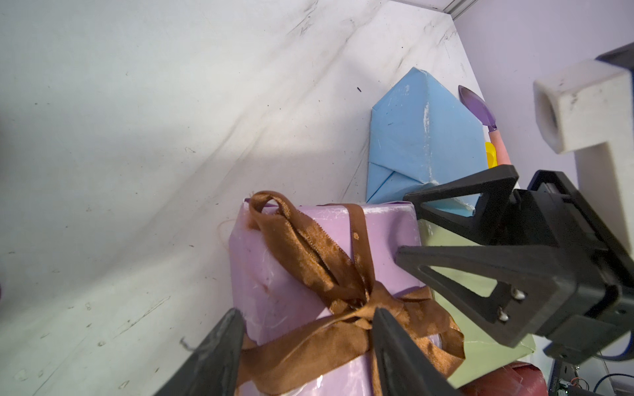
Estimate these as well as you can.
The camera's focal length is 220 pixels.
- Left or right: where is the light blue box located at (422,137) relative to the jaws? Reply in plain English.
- The light blue box located at (422,137) lies to the gripper's right.
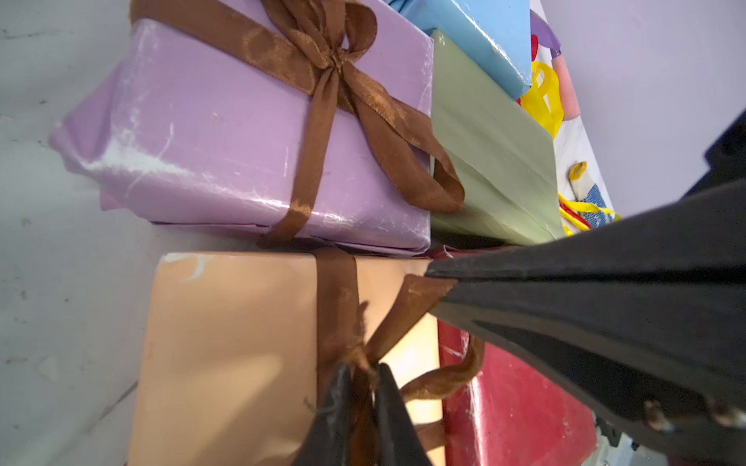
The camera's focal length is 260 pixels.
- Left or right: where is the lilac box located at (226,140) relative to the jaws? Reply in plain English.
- The lilac box located at (226,140) lies to the gripper's left.
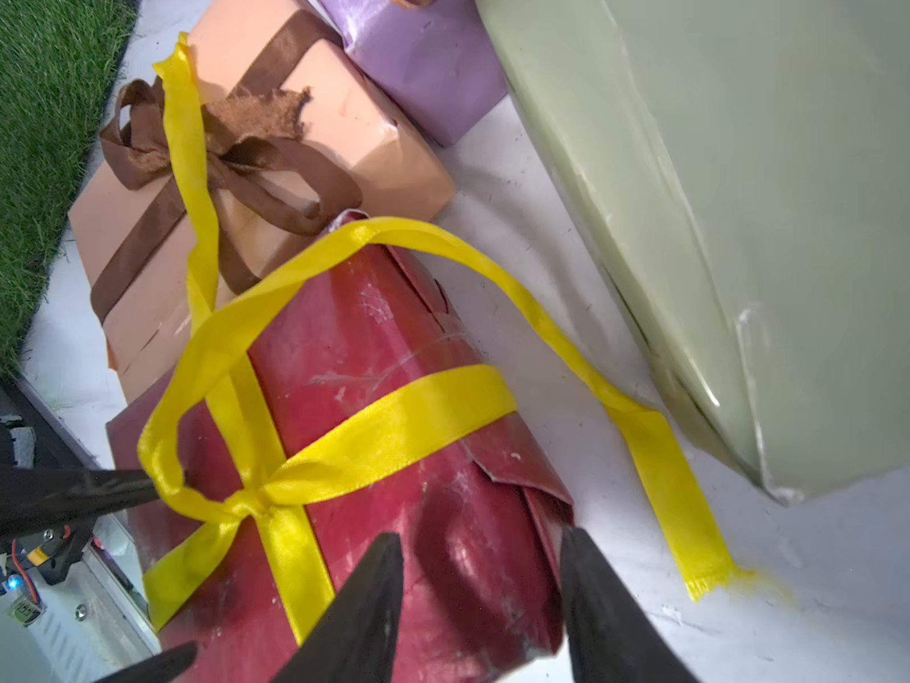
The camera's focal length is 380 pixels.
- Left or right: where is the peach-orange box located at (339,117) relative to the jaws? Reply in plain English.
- The peach-orange box located at (339,117) lies to the gripper's left.
